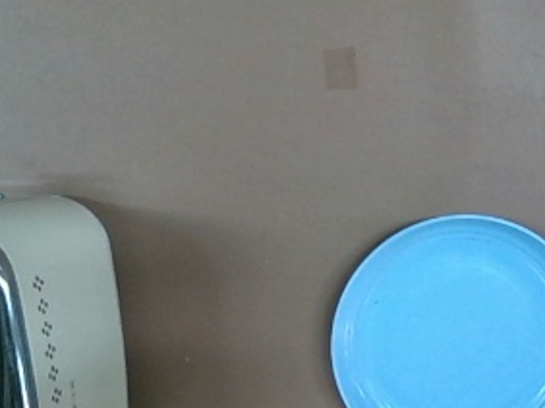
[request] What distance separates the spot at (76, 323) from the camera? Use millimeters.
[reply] 485 mm
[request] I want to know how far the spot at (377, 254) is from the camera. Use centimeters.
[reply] 54.7 cm
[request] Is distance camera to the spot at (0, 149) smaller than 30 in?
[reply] yes
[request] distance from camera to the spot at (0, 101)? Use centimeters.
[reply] 58.6 cm
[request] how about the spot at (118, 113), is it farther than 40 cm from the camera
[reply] yes
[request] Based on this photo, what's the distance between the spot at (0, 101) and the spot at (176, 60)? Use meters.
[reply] 0.134 m
